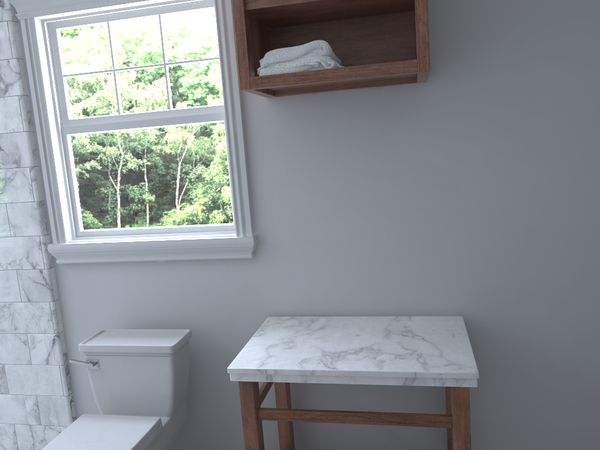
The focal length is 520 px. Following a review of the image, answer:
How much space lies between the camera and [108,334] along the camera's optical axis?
236 cm

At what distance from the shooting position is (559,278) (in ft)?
6.70

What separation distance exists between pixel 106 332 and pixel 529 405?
73.6 inches

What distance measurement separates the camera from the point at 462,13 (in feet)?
6.43

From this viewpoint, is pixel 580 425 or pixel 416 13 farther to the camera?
pixel 580 425

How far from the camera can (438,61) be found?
200 cm

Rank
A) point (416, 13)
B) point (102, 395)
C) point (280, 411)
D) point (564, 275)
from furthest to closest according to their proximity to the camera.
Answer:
point (102, 395) → point (564, 275) → point (280, 411) → point (416, 13)

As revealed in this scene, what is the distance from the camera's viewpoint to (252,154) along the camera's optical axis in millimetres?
2218

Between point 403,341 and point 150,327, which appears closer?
point 403,341

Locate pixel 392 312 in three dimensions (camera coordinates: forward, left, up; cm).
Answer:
(220, -39, -37)

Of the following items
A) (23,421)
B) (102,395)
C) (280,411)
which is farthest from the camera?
(23,421)

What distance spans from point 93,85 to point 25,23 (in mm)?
12943

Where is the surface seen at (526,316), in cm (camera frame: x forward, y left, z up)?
(209, -91, -37)

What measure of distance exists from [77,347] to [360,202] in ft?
5.15

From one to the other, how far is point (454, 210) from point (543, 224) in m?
0.34

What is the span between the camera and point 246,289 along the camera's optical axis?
7.63 ft

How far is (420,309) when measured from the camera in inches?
85.6

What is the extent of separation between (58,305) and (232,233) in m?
0.97

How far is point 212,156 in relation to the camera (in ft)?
47.1

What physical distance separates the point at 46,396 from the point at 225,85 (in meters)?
3.72

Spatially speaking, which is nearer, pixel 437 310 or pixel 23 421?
pixel 437 310

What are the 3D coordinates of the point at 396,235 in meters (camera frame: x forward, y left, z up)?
(2.15, -0.40, -0.04)

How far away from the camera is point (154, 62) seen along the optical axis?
47.3 ft
